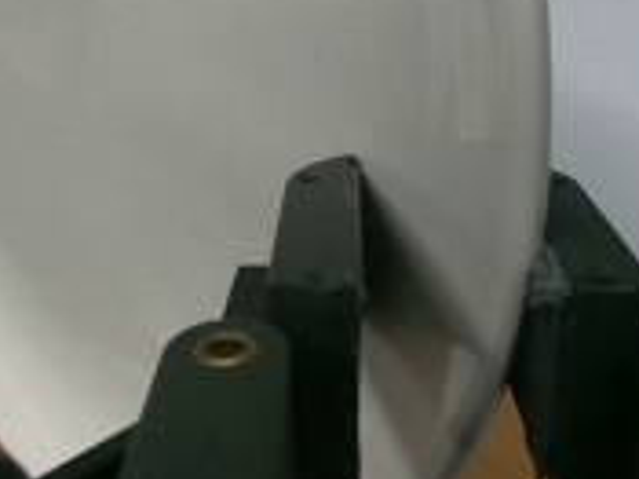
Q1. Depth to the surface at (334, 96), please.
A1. 98 millimetres

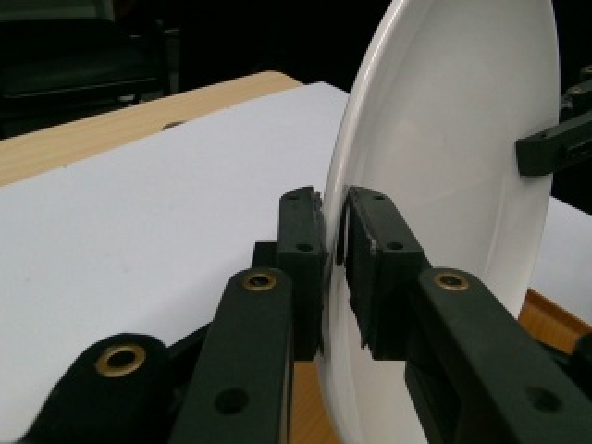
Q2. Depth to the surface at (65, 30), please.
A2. 1088 millimetres

